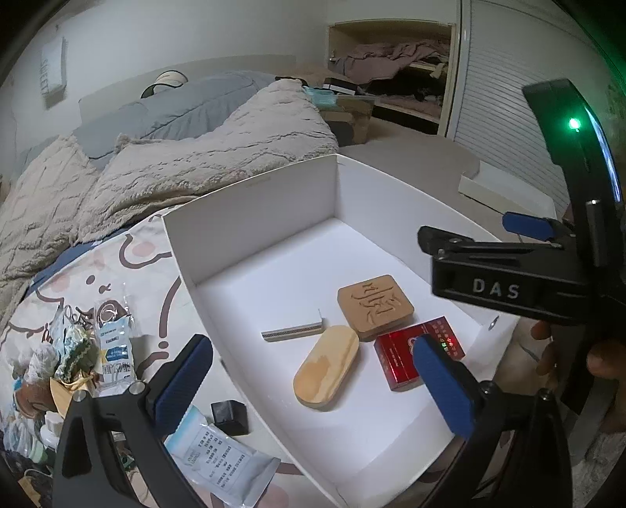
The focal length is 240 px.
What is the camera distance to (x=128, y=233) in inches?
14.29

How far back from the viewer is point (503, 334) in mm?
142

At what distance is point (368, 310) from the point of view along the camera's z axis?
0.253 m

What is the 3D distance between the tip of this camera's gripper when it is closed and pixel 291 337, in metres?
0.129

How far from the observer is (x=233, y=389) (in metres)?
0.210

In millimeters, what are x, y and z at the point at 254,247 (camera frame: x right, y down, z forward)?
(-81, -29, 338)

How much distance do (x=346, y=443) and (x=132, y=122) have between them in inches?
38.15

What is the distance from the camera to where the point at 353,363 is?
233 millimetres

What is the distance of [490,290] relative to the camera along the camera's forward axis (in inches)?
3.25

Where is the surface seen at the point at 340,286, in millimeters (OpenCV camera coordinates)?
(37, 23, 305)

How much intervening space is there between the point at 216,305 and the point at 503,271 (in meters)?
0.290

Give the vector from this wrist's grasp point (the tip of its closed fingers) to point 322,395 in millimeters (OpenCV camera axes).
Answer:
(10, 75, 56)

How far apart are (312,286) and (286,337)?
79 millimetres

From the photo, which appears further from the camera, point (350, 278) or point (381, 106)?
point (381, 106)

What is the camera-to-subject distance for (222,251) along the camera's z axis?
306 mm

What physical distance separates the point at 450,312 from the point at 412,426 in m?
0.157

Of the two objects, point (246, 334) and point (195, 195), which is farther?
point (195, 195)

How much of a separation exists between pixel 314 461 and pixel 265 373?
102 mm

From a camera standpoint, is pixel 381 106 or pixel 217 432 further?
pixel 381 106

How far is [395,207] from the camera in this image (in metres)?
0.295

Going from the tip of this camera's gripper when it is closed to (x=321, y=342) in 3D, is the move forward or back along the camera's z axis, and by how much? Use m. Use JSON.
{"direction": "forward", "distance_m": 0.093}

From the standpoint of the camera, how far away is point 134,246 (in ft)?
1.144

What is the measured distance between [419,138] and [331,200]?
82.9 centimetres

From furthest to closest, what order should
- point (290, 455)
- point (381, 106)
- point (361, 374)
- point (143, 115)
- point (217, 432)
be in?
point (381, 106) > point (143, 115) > point (361, 374) > point (217, 432) > point (290, 455)

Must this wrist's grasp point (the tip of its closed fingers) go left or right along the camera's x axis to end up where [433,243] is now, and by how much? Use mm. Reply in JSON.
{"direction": "right", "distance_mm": 77}

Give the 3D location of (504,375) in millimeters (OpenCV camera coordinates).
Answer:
(236, 131, 201)

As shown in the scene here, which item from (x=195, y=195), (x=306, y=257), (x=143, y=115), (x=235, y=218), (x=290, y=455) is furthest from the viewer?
(x=143, y=115)
